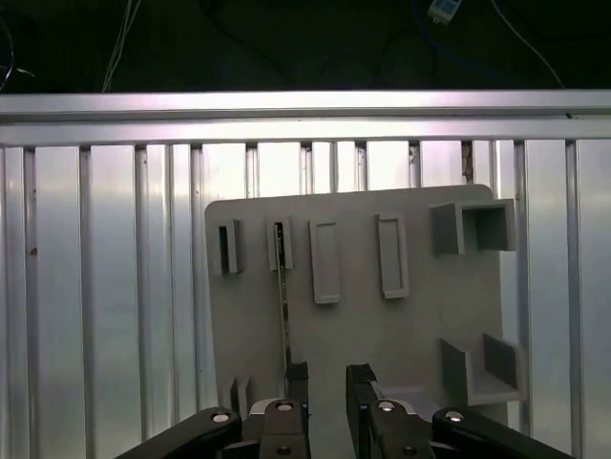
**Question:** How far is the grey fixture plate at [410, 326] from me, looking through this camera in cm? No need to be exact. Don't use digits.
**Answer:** Twenty-seven centimetres

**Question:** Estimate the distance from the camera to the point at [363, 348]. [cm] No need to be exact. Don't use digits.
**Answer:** Twenty-seven centimetres

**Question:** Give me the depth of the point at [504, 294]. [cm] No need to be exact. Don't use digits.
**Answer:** Twenty-eight centimetres

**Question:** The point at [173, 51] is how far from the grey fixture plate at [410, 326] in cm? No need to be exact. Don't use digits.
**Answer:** One hundred twelve centimetres

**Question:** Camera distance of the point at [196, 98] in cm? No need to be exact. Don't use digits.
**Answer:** Twenty-seven centimetres

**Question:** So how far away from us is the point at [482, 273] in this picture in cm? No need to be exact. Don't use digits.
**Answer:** Twenty-seven centimetres

